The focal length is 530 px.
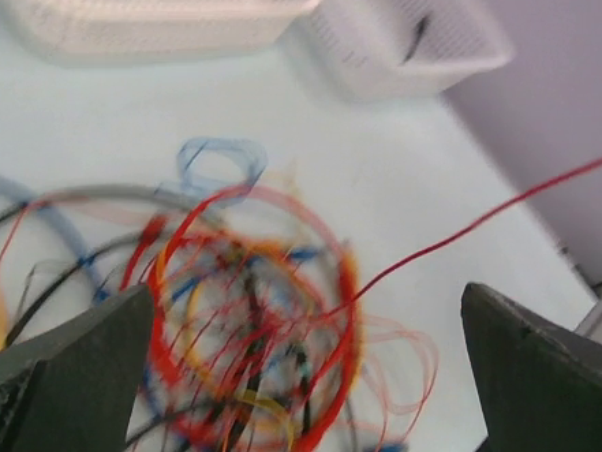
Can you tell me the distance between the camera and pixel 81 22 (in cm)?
46.5

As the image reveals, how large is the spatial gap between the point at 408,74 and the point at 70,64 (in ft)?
1.181

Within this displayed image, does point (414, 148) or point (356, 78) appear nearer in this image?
point (356, 78)

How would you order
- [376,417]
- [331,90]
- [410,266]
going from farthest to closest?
[331,90]
[410,266]
[376,417]

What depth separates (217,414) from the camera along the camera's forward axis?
16.13 inches

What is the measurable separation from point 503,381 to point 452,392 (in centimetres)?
45.4

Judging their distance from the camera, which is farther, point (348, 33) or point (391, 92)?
point (391, 92)

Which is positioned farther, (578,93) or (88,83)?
(578,93)

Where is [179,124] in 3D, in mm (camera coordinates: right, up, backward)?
(-124, 103, -550)

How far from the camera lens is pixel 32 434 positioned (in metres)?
0.086

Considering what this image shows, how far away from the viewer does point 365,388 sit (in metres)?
0.494

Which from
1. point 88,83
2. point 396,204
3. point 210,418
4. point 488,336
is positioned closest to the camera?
point 488,336

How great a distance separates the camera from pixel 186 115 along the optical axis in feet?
1.841

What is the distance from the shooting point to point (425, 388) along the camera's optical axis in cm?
52.5

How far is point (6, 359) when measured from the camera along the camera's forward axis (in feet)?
0.306

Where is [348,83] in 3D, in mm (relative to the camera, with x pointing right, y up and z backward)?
(60, 178, -672)

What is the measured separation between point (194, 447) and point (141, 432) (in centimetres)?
4.1

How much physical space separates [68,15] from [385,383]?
1.413ft

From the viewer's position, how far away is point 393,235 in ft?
2.001

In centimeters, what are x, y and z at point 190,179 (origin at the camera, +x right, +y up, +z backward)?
(-10.7, 4.5, -52.2)

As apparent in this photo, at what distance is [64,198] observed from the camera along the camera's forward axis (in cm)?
45.2

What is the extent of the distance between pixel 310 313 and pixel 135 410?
0.180 metres

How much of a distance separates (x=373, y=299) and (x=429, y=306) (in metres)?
0.073
